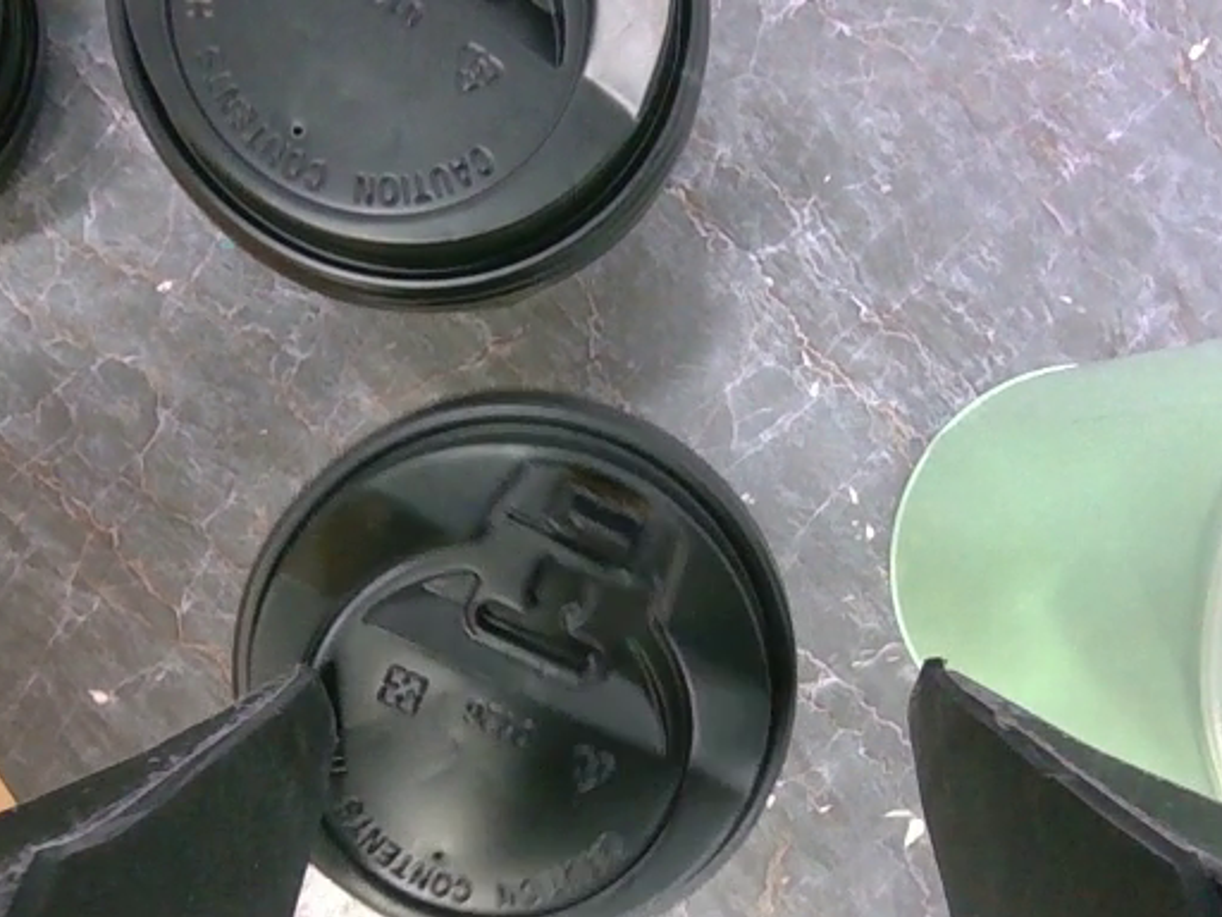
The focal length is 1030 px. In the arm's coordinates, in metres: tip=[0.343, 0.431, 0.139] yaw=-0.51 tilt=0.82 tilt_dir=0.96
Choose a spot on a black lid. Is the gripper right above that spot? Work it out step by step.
Black lid: at (519, 586)
Going straight down, the gripper lands at: (615, 686)
Error right in the picture: about -0.014 m
Error up in the picture: about 0.015 m
Picture right, in the arm's axes = (cos(yaw), sin(yaw)) = (cos(-0.51), sin(-0.51)) = (0.873, -0.488)
Picture up, in the arm's axes = (-sin(yaw), cos(yaw)) = (0.488, 0.873)
Move = error right * picture right + error up * picture up = -0.014 * (0.873, -0.488) + 0.015 * (0.488, 0.873) = (-0.005, 0.020) m
Target = tip + move = (0.343, 0.431) + (-0.005, 0.020) = (0.338, 0.451) m
Length of the move = sqrt((-0.005)^2 + 0.020^2) = 0.021 m
Lined up (within 0.02 m)? 0.021 >= 0.02, so no
